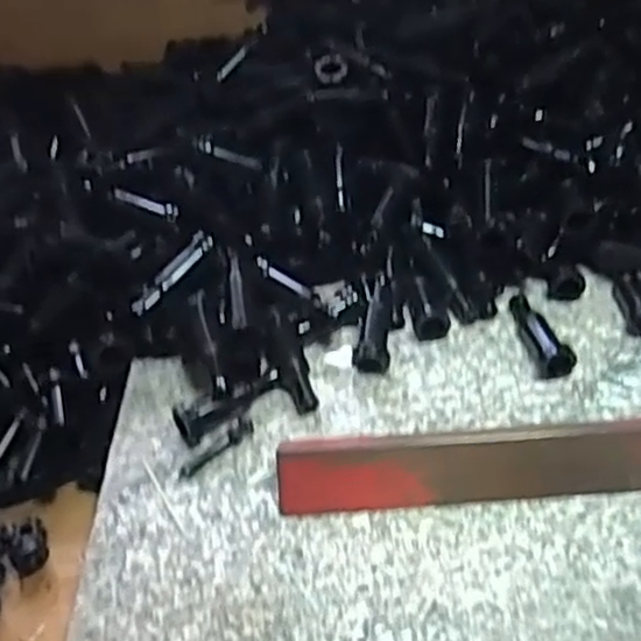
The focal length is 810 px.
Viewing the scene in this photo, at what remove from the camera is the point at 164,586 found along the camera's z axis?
0.420m

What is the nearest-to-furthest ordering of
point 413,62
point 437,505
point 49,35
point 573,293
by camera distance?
point 437,505, point 573,293, point 413,62, point 49,35

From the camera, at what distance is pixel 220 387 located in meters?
0.476

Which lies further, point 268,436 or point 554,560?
point 268,436

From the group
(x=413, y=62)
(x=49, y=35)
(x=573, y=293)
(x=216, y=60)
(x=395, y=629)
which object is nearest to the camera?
(x=395, y=629)

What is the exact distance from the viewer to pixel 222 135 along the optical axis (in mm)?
567

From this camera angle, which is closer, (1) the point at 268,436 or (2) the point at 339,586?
(2) the point at 339,586

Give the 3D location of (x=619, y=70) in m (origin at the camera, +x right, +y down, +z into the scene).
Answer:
(0.224, -0.186, 0.590)

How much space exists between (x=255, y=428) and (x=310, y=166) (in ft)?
0.609

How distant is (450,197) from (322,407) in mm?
183

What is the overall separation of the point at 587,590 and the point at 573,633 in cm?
2.5

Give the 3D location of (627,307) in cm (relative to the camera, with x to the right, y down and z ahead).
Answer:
(20.7, -0.9, 52.9)

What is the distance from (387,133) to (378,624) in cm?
34.5

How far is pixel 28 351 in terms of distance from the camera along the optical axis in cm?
50.4

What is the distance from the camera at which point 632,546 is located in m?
0.412

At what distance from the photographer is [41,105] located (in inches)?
27.33

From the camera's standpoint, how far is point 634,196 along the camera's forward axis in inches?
22.10

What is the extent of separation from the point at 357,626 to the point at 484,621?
0.063m

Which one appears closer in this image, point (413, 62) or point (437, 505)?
point (437, 505)

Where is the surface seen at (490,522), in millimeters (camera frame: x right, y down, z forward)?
(93, 110, 431)

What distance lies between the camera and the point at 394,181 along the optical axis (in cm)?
56.5

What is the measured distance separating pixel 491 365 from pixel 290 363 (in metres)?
0.127

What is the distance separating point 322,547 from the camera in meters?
0.429
